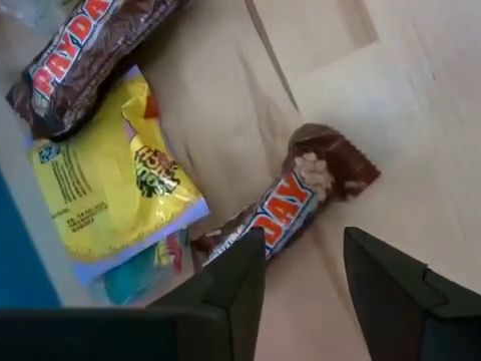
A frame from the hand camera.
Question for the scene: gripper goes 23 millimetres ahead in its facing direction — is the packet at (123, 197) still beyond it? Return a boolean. True
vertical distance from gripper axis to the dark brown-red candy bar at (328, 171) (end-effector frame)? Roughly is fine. Up by 15 millimetres
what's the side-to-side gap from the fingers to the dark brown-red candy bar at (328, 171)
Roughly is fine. Right by 10 millimetres
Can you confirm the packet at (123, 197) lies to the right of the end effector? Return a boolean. False
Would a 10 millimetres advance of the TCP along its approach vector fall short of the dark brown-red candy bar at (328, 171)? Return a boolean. True
